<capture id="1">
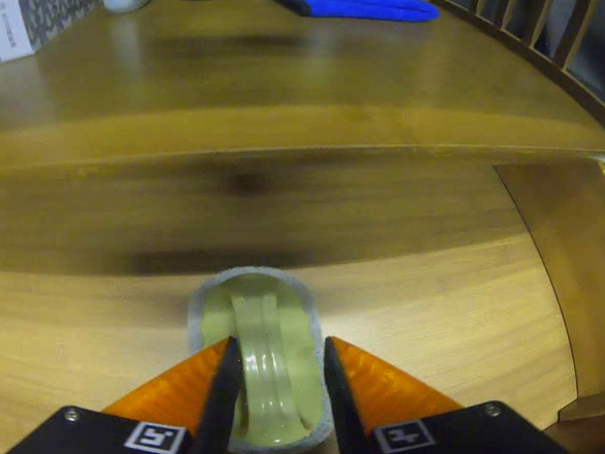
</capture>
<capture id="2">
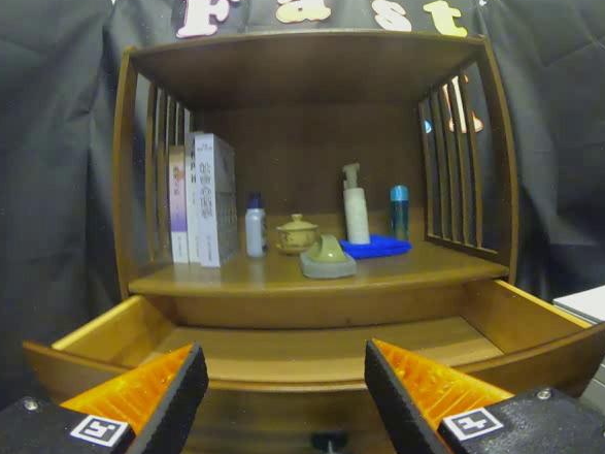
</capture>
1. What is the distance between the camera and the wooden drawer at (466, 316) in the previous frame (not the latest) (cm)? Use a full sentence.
The camera sees the wooden drawer at (466, 316) in the previous frame (not the latest) at a depth of 20.3 cm.
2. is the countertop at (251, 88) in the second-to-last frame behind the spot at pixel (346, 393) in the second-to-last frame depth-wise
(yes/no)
yes
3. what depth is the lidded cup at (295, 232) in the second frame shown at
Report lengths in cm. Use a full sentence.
Seen from the camera, the lidded cup at (295, 232) in the second frame shown lies at a depth of 62.6 cm.
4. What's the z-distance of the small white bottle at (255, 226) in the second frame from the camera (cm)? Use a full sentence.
The picture puts the small white bottle at (255, 226) in the second frame at a depth of 61.5 cm.
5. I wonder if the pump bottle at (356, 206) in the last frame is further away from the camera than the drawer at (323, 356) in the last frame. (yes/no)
yes
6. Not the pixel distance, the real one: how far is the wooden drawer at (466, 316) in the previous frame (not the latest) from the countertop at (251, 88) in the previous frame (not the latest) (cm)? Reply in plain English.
Straight-line distance, the wooden drawer at (466, 316) in the previous frame (not the latest) to the countertop at (251, 88) in the previous frame (not the latest): 20.5 cm.
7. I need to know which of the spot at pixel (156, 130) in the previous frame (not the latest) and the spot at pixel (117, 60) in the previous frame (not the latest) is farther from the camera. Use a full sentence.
Of the spot at pixel (156, 130) in the previous frame (not the latest) and the spot at pixel (117, 60) in the previous frame (not the latest), the one with the larger depth is the spot at pixel (117, 60) in the previous frame (not the latest).
